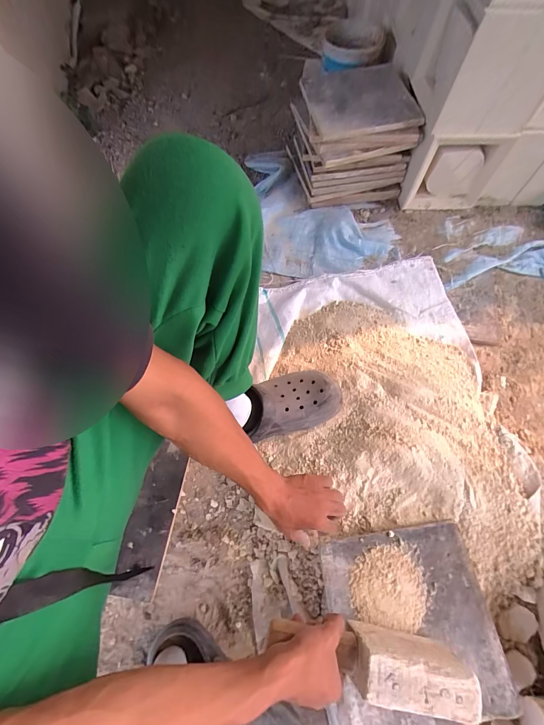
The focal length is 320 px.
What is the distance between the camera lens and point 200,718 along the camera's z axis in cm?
28.8

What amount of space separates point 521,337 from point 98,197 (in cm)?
113.1

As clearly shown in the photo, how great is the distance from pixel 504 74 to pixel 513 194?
33.2 cm

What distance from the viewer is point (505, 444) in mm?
630

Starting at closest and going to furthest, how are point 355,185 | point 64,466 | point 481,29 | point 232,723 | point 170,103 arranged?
point 64,466 → point 232,723 → point 481,29 → point 355,185 → point 170,103

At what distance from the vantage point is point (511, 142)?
767mm

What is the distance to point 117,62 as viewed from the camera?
1042 millimetres

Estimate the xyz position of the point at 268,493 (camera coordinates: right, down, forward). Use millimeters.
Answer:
(-4, 182, 448)

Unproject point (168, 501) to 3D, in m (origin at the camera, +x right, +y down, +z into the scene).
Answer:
(-0.162, 0.217, 0.503)

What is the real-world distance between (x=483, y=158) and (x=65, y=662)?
1.19 meters

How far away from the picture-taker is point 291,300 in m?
0.79

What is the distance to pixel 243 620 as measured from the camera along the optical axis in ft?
1.76

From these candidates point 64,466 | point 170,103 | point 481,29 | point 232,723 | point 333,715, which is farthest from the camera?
point 170,103

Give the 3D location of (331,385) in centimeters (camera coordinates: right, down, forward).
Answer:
(10.9, 4.2, 59.1)

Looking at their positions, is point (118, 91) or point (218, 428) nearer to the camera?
point (218, 428)

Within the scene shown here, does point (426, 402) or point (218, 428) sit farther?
point (426, 402)

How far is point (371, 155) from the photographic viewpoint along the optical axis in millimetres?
794

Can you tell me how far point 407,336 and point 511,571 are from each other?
46.9cm

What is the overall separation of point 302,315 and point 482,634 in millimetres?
647

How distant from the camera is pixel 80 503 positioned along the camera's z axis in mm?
324

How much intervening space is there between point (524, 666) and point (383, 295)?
704mm

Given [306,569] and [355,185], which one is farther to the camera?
[355,185]

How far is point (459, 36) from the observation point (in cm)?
70.4
